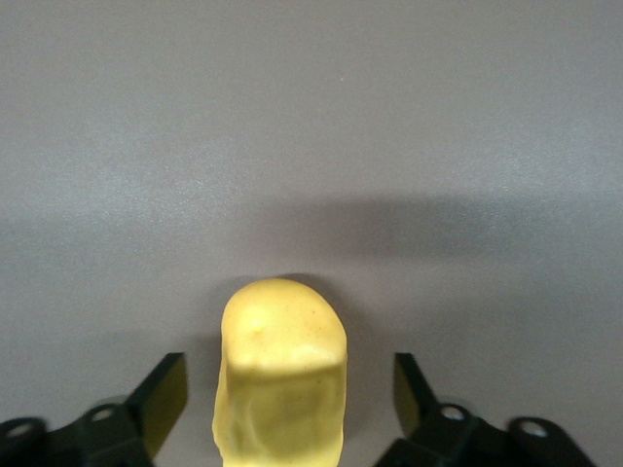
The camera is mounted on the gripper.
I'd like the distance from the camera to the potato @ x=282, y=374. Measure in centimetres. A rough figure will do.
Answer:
approx. 15 centimeters
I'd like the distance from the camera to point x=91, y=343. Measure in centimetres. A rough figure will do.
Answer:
approx. 18 centimeters
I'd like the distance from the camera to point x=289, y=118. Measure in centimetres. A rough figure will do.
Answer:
approx. 18 centimeters
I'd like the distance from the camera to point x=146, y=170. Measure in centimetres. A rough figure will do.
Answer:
approx. 18 centimeters
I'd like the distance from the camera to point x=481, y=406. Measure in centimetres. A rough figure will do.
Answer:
approx. 19 centimeters
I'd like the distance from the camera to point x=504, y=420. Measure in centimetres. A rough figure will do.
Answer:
approx. 19 centimeters
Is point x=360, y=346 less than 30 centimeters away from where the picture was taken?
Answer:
yes
